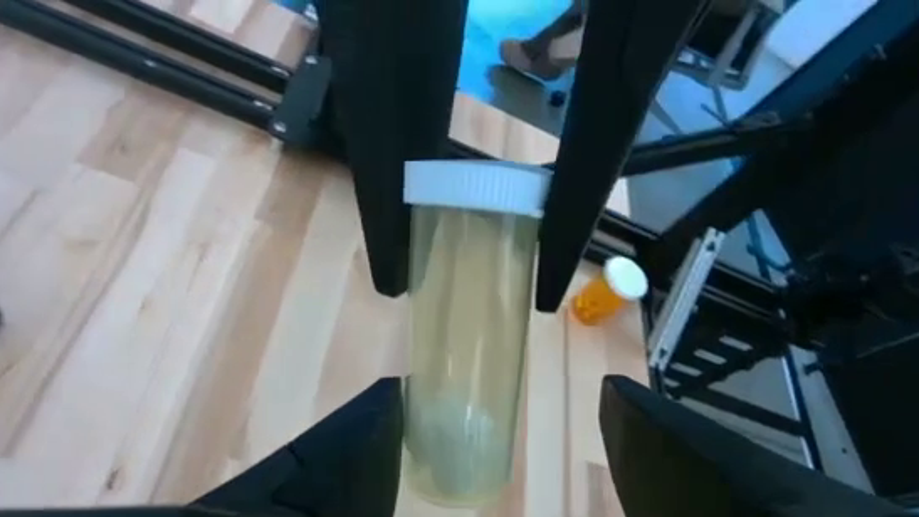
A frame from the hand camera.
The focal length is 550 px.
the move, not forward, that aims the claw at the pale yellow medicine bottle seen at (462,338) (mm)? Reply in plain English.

Adjust 8 mm to the left and 18 mm up.

